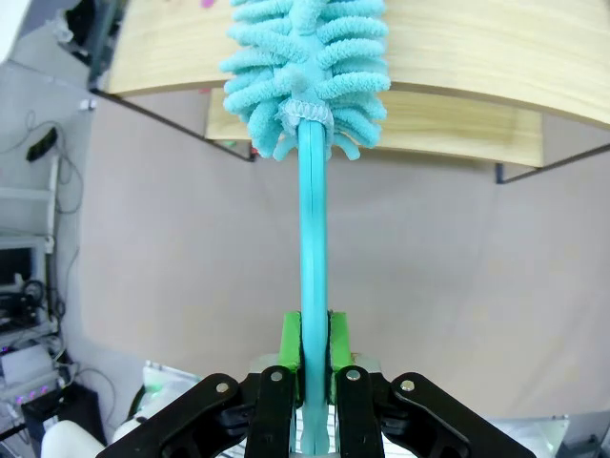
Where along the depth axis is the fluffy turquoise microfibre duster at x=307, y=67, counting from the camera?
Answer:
4.9 inches
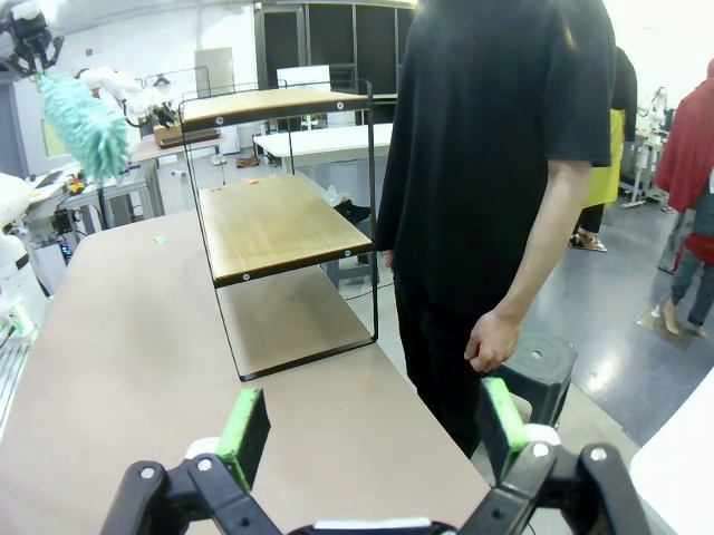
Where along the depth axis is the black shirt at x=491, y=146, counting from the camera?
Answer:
21.0 inches
